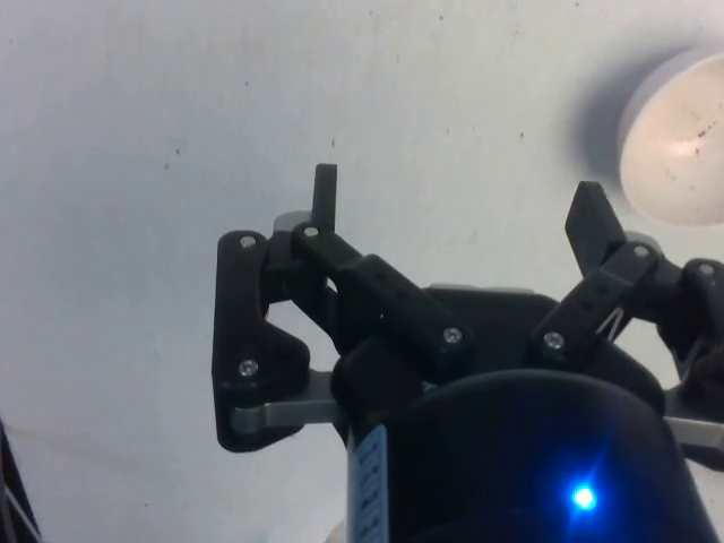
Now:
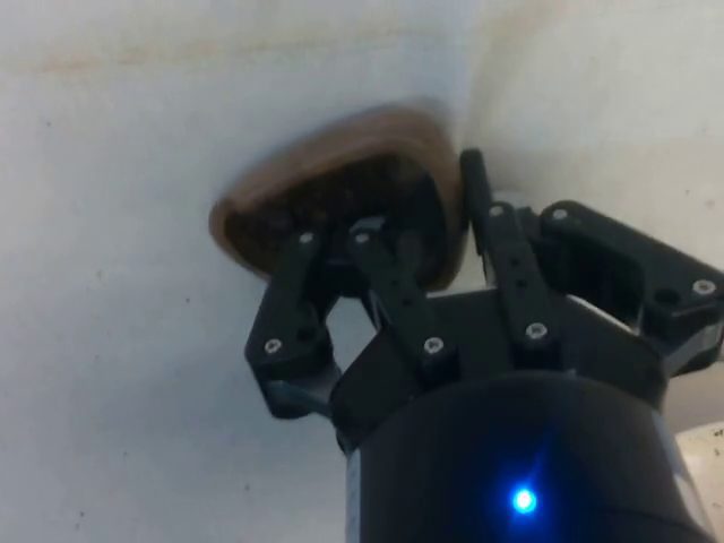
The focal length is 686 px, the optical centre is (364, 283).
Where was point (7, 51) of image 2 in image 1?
out of view
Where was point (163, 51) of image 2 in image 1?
out of view
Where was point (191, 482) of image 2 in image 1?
[290, 130]
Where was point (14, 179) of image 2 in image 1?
out of view
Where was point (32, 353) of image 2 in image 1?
out of view
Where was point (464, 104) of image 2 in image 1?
out of view
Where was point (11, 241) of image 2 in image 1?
out of view
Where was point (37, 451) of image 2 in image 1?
[170, 69]
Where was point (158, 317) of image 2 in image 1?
out of view
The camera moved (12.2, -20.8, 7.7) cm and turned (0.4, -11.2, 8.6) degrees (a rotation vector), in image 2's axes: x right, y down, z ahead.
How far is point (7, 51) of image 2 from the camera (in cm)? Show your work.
Same point in image 1: out of view, so can't triangulate
Depth ≈ 23.1 cm
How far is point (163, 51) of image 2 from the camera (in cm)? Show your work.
Same point in image 1: out of view, so can't triangulate
Depth ≈ 22.8 cm
